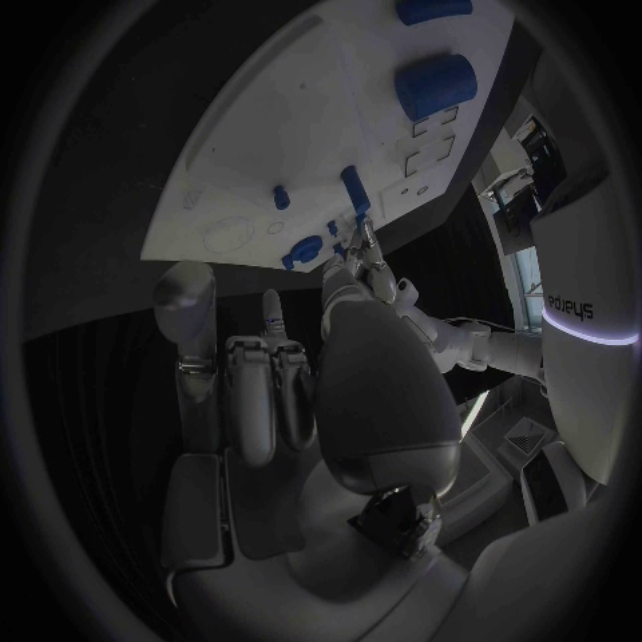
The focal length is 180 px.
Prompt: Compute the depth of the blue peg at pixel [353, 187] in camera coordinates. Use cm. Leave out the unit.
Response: 15.2

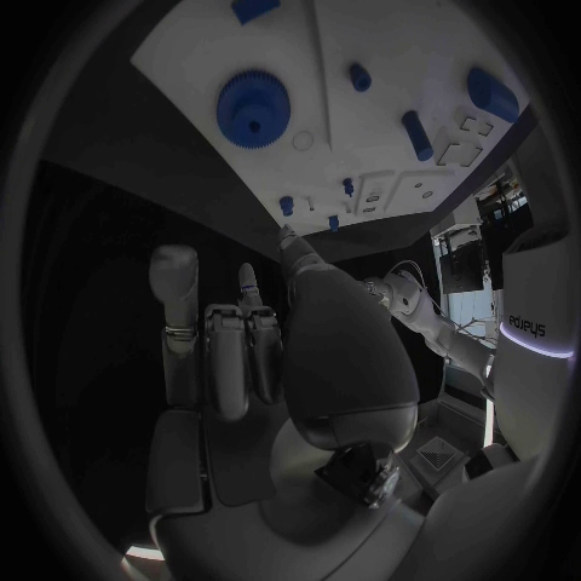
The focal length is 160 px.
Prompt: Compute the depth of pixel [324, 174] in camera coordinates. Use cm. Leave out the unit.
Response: 19.8

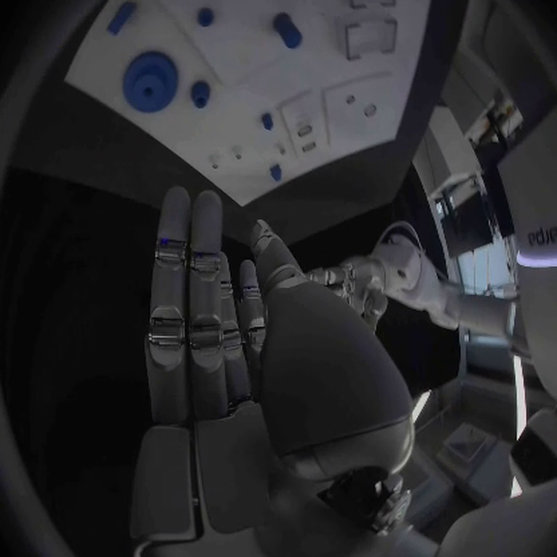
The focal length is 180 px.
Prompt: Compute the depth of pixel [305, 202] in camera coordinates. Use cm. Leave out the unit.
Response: 48.9

